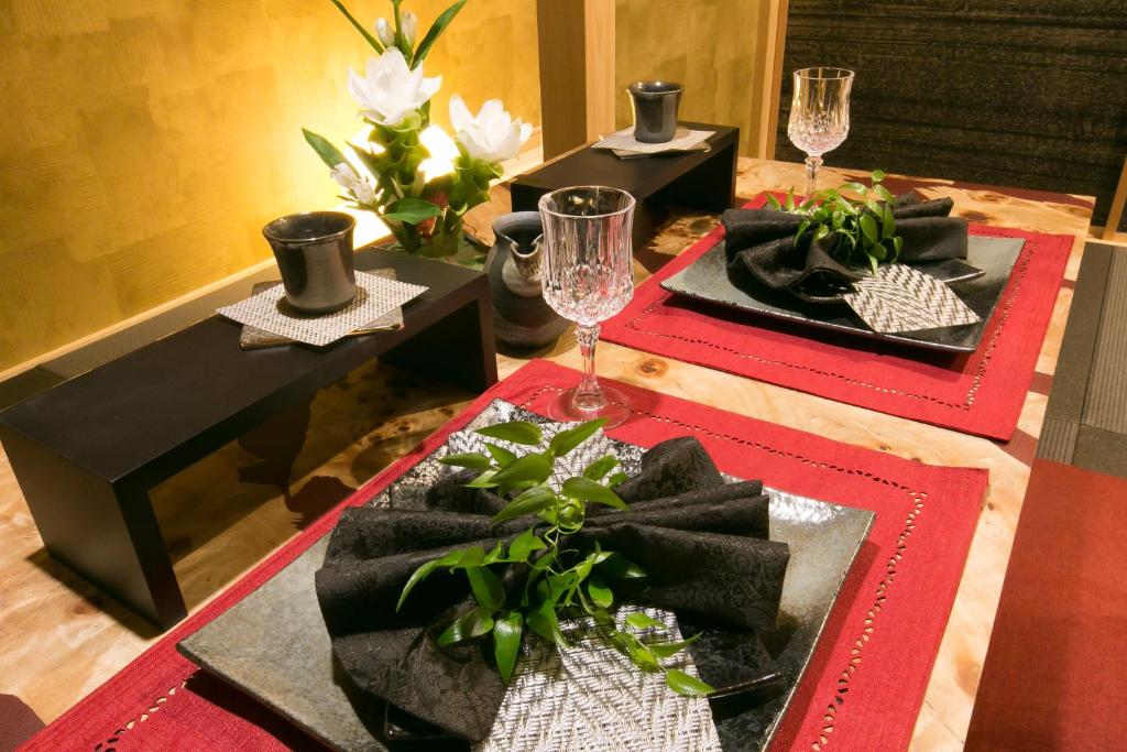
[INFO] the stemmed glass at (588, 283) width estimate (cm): 6.6
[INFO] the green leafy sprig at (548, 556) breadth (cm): 14.5
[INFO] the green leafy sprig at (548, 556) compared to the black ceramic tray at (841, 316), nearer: green leafy sprig
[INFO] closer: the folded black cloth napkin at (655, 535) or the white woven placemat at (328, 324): folded black cloth napkin
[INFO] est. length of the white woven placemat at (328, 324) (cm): 15.2
